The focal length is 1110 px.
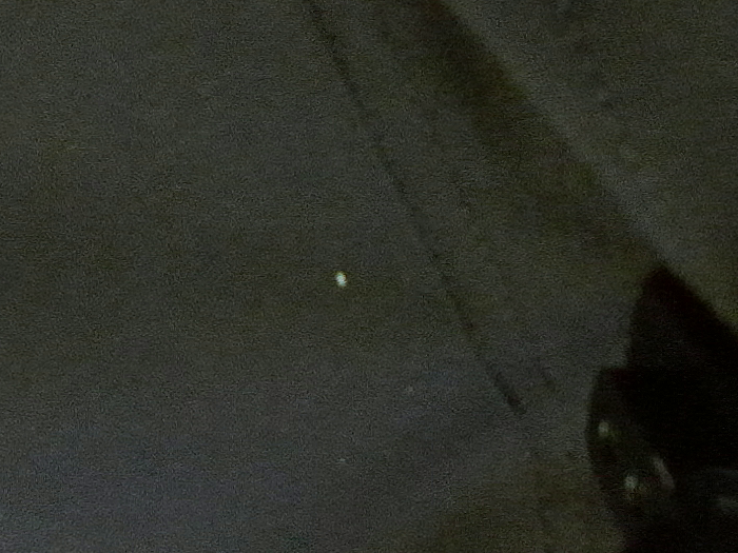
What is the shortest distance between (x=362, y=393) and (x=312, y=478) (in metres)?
0.021

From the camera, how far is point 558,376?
0.201 metres

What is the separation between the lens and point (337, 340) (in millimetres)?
201

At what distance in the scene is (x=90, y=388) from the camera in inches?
8.00

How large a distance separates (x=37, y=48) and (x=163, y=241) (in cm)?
3.9

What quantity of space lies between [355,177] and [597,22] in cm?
4.8

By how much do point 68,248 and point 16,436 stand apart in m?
0.040

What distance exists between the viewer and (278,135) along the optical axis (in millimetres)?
189

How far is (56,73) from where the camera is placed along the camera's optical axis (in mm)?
184

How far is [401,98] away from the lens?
185 millimetres

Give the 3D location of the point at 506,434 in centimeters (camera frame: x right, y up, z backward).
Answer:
(2.5, -3.0, -20.8)

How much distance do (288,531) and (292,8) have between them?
10.0 cm

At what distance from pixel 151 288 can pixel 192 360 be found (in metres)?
0.016

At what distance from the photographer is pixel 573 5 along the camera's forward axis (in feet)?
0.543

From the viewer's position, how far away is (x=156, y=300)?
19.8 centimetres

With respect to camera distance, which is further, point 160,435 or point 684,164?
point 160,435

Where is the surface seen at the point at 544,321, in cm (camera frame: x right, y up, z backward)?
(3.0, -0.8, -19.7)

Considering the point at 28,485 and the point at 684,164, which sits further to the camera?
the point at 28,485

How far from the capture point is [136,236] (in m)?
0.194

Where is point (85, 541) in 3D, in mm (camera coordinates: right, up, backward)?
(-57, -53, -215)
